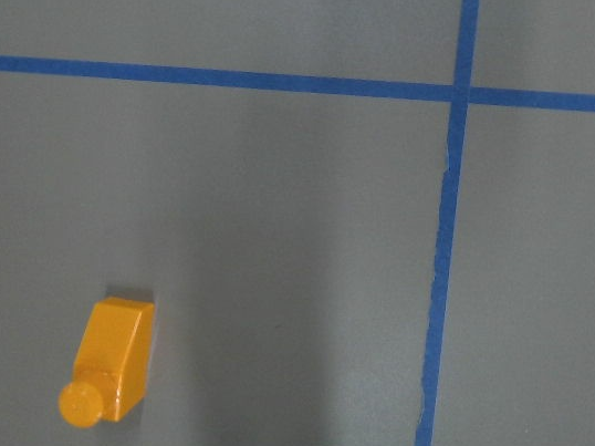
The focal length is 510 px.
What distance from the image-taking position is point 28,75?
0.337 meters

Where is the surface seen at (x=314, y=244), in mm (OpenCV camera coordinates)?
(11, 13, 323)

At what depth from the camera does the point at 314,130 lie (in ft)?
1.041

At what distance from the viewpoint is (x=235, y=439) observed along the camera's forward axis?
340mm

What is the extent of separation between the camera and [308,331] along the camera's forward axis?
0.328 meters

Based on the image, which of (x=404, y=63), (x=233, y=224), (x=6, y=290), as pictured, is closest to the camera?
(x=404, y=63)

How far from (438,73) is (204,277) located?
0.194 m

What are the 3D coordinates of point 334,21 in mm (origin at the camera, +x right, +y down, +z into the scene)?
(23, -124, 310)

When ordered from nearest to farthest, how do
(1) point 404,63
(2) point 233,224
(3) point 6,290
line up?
(1) point 404,63 → (2) point 233,224 → (3) point 6,290

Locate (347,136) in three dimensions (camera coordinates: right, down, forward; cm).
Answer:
(3.1, -5.4, 31.5)

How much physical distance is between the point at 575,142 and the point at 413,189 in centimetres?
9.9

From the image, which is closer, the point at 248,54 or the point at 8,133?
the point at 248,54

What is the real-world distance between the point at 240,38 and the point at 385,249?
0.160 meters

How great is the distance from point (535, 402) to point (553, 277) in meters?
0.078

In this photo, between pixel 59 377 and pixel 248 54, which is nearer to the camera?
pixel 248 54

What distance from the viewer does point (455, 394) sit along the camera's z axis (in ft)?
1.049

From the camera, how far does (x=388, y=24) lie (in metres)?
0.306

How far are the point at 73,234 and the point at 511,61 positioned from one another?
11.70 inches

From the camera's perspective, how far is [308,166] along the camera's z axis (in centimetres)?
32.0

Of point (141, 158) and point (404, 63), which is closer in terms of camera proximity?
point (404, 63)

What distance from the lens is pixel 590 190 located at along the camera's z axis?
0.300m

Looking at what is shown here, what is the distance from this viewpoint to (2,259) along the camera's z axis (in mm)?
349

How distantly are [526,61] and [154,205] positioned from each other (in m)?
0.247
